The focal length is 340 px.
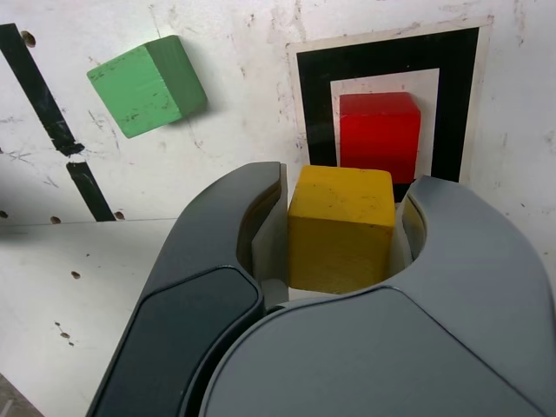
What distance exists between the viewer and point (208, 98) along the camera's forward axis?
0.220 metres

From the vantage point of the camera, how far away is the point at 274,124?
0.223 meters

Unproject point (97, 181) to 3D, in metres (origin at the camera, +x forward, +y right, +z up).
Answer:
(0.268, -0.141, 0.023)

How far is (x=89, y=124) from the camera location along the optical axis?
9.50 inches

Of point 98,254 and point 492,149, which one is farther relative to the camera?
point 98,254

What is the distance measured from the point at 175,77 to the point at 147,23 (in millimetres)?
43

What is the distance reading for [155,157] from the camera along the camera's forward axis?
9.82 inches

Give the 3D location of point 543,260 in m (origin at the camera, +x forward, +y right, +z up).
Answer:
(0.249, 0.199, -0.038)

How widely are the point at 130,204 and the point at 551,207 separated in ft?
1.012

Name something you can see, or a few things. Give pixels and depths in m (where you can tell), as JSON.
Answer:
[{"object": "red cube", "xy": [380, 135], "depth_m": 0.173}, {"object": "yellow cube", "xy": [340, 228]}]

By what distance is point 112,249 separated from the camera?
0.310 m

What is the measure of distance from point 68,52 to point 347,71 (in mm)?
177

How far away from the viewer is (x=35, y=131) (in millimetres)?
251

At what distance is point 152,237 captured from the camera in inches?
11.57

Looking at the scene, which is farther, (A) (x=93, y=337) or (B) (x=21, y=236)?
(A) (x=93, y=337)

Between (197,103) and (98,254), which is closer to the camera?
(197,103)

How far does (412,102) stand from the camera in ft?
0.596

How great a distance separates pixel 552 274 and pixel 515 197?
0.265ft
